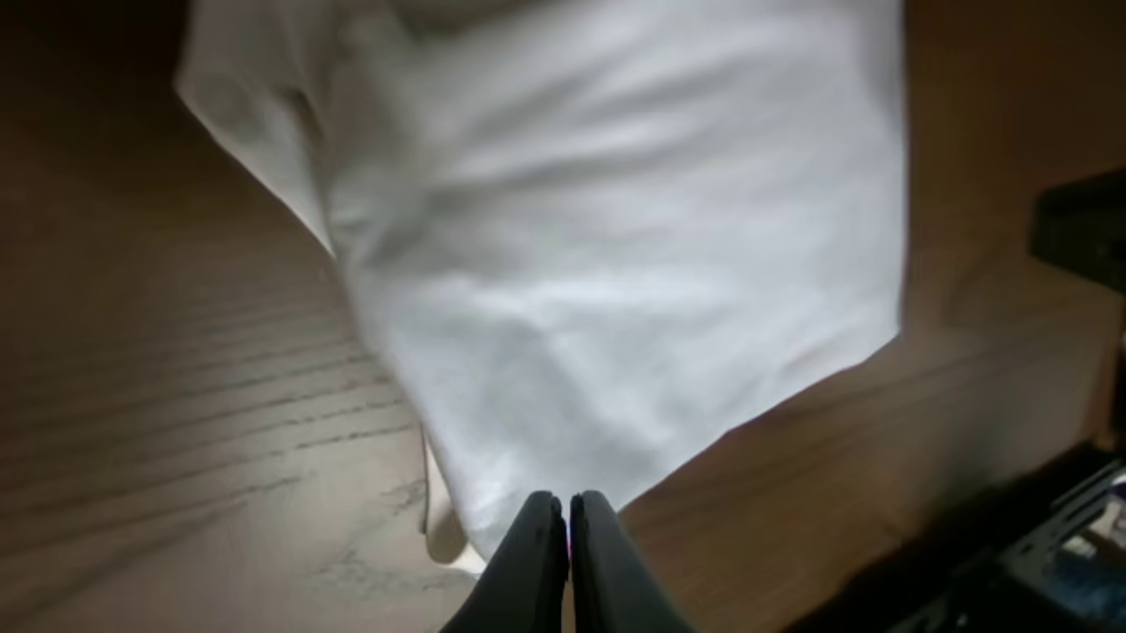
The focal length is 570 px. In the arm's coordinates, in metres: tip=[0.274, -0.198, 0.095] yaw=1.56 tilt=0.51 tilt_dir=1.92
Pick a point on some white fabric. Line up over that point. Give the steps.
White fabric: at (592, 176)
Spot straight below the gripper: (441, 373)
Offset right in the image: about 0.049 m
Offset up in the image: about 0.052 m
Image right, in the arm's axes = (cos(yaw), sin(yaw)) = (cos(1.56), sin(1.56)) = (0.011, 1.000)
Image up, in the arm's axes = (-sin(yaw), cos(yaw)) = (-1.000, 0.011)
Move = offset right * image right + offset up * image up = 0.049 * (0.011, 1.000) + 0.052 * (-1.000, 0.011) = (-0.051, 0.050) m
Target = tip + move = (0.274, -0.198) + (-0.051, 0.050) = (0.223, -0.148) m
Distance to move = sqrt((-0.051)^2 + 0.050^2) = 0.071 m
Lined up already (within 0.02 m)? 0.071 >= 0.02, so no
